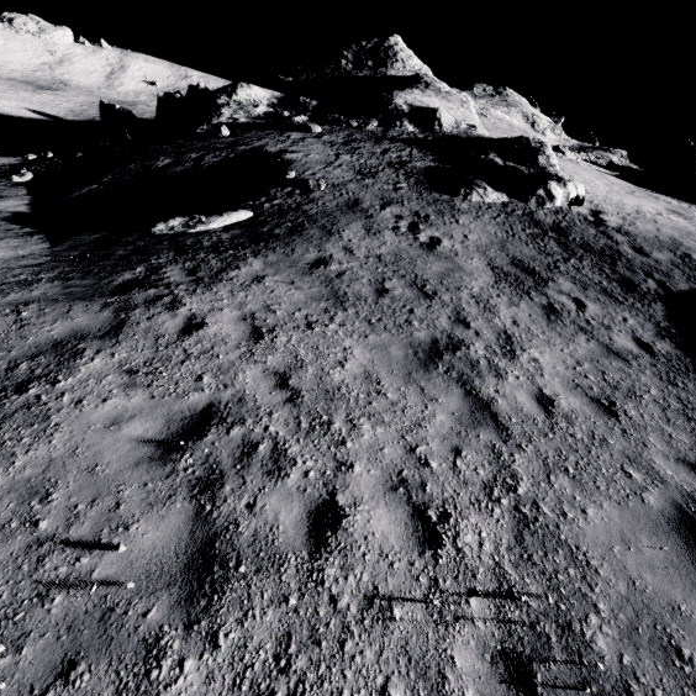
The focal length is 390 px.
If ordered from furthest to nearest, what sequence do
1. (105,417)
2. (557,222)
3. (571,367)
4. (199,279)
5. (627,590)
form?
(557,222) → (199,279) → (571,367) → (105,417) → (627,590)

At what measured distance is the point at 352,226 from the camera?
12239 millimetres

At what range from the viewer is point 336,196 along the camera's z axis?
14731 millimetres

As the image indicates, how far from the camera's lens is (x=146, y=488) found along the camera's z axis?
156 inches

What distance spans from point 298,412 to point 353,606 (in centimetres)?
240

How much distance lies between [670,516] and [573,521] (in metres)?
1.29

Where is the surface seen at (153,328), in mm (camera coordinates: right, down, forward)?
(-3140, -315, 6380)

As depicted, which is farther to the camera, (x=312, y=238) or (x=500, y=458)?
(x=312, y=238)

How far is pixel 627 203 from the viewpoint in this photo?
2069cm

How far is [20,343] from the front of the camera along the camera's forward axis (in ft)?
18.5

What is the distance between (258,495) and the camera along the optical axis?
161 inches

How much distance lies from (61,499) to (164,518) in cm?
102

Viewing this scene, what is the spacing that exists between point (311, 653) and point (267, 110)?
106ft

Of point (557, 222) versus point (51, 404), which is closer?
point (51, 404)

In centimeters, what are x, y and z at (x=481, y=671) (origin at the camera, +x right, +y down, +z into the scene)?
(106, 256, 315)

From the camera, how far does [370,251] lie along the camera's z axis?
1089cm

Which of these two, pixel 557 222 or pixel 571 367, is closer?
pixel 571 367

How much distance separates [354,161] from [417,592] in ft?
65.1

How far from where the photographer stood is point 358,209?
13856 millimetres

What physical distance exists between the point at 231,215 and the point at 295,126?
1626cm

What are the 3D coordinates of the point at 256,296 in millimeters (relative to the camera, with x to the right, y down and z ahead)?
(-1844, -1033, 7902)

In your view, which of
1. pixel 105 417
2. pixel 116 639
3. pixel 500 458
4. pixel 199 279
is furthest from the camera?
pixel 199 279

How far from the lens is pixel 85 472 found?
404 centimetres
